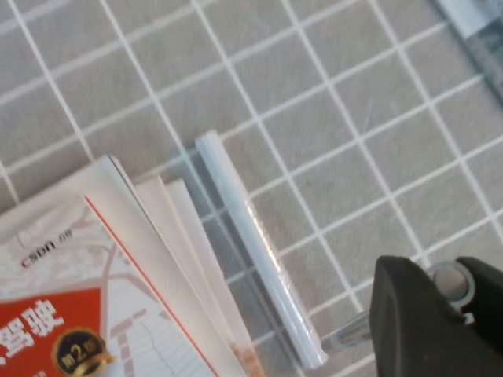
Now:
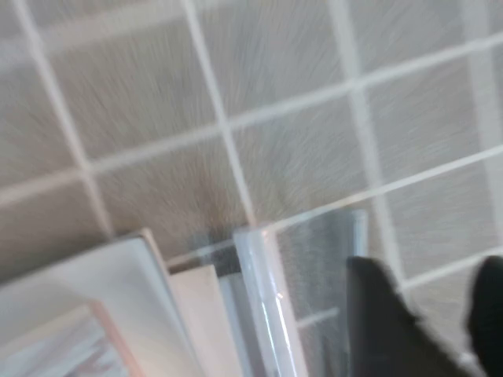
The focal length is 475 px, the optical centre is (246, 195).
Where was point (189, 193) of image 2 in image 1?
[139, 135]
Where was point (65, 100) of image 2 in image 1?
[59, 91]
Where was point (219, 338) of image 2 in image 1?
[172, 222]
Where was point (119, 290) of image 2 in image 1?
[99, 188]
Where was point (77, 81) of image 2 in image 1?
[63, 78]
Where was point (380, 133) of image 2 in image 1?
[253, 79]
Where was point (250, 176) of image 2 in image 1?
[175, 119]
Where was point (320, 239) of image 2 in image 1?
[228, 153]
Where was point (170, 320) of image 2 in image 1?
[133, 204]
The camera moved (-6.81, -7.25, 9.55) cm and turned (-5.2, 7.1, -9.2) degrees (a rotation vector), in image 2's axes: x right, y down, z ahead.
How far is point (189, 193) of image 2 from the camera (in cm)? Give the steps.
Match in image 1: (139, 135)
Lens distortion: small
With the camera's turn undone = (139, 135) rotated by (5.2, -7.1, 9.2) degrees = (88, 65)
Disparity in y = 65 - 193 = -128 px
Pixels from centre = 65 - 195 = -130 px
Depth = (focal length × move down - pixels from centre × move ahead) / disparity = (475 × (-7.25) - (-130) × 9.55) / (-128) = (-3443.75 - (-1241.5)) / (-128) = -2202.25 / (-128) = 17.2 cm
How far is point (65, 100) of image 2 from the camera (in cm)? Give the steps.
Match in image 1: (59, 91)
Lens distortion: small
With the camera's turn undone = (59, 91) rotated by (5.2, -7.1, 9.2) degrees = (6, 1)
Disparity in y = 1 - 100 = -99 px
Pixels from centre = 1 - 195 = -194 px
Depth = (focal length × move down - pixels from centre × move ahead) / disparity = (475 × (-7.25) - (-194) × 9.55) / (-99) = (-3443.75 - (-1852.7)) / (-99) = -1591.05 / (-99) = 16.1 cm
